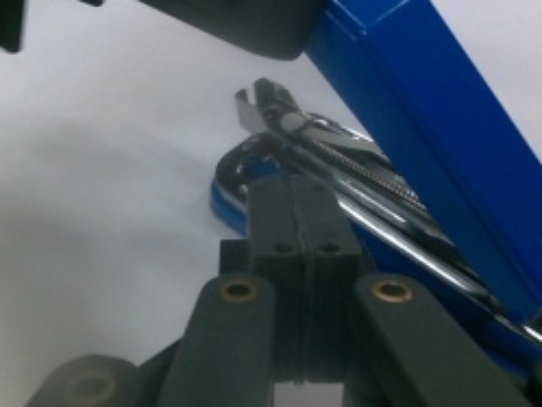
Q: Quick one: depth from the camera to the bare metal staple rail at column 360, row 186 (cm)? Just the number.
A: 14.3
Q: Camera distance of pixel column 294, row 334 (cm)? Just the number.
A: 7.9
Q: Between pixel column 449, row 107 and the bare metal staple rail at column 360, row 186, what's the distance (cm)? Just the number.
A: 4.9
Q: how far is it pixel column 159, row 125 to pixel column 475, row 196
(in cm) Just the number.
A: 16.3
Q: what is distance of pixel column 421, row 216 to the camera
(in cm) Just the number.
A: 13.2
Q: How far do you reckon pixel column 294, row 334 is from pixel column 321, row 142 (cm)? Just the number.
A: 8.8
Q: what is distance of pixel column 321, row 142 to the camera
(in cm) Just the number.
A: 15.6
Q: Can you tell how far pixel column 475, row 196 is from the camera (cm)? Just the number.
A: 10.0
